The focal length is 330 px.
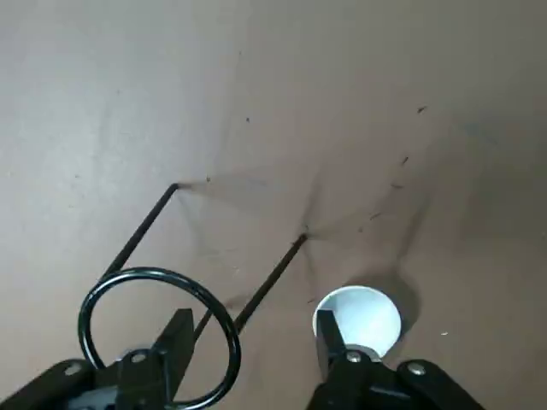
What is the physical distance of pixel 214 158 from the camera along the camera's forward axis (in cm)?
25.7

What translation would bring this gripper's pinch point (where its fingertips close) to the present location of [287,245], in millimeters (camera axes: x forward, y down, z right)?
(113, -23, 19)

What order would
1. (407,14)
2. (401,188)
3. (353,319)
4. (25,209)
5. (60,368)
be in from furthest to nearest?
(25,209) → (353,319) → (401,188) → (407,14) → (60,368)

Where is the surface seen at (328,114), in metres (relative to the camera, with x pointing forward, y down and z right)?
(0.236, -0.066, 0.038)

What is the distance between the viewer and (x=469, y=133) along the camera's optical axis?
0.741 feet

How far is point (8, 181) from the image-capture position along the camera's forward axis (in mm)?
288

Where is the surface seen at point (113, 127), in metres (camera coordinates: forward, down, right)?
(0.261, -0.063, -0.128)

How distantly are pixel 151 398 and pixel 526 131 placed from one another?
263 mm

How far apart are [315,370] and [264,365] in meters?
0.047

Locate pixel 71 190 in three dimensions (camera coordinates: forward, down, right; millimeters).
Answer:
(282, -14, -174)

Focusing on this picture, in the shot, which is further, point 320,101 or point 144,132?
point 144,132

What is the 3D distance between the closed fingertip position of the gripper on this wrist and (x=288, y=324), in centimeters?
14.3

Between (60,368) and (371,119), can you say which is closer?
(60,368)

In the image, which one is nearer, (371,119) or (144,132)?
(371,119)

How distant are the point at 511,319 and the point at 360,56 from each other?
0.233m

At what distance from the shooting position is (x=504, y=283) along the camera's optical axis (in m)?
0.252

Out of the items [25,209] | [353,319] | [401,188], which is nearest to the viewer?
[401,188]

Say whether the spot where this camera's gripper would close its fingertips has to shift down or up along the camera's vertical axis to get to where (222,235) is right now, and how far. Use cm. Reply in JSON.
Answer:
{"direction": "up", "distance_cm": 3.1}

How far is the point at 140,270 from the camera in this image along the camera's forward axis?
0.154 metres

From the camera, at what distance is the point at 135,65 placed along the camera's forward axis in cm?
24.5

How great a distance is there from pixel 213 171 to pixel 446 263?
19.5 centimetres

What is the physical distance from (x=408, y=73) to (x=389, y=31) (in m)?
0.030

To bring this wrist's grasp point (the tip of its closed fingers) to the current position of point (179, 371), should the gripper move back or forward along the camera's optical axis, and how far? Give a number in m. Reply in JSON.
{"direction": "back", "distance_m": 0.032}

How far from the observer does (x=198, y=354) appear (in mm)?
311

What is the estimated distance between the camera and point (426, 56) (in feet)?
0.710

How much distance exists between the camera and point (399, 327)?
0.821 ft
